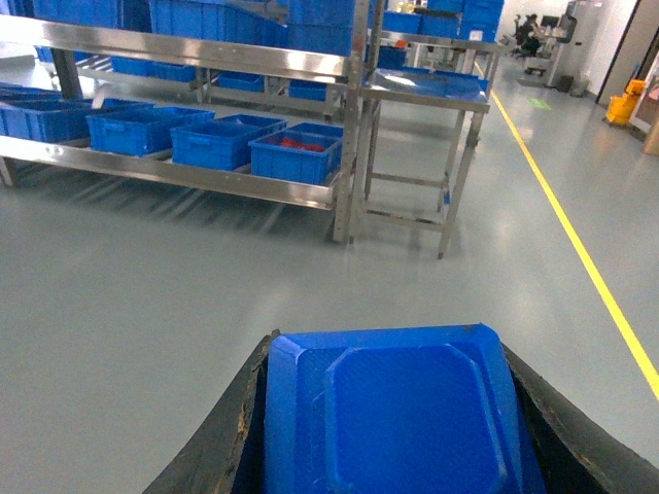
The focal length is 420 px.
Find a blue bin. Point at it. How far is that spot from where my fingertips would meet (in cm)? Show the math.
Where the fingertips would meet: at (376, 351), depth ≈ 10.0 cm
Blue bin: at (273, 160), depth ≈ 186.7 cm
Ahead = object depth - fingertip depth = 186.7 - 10.0 = 176.7 cm
Right of the fingertips ≈ -30.7 cm
Down from the fingertips ≈ -46.2 cm
Straight-line distance = √(ahead² + right² + down²) = √(176.7² + (-30.7)² + (-46.2)²) = 185.2 cm
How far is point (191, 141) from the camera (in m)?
1.938
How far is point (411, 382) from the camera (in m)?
0.071
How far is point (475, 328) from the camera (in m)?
0.082
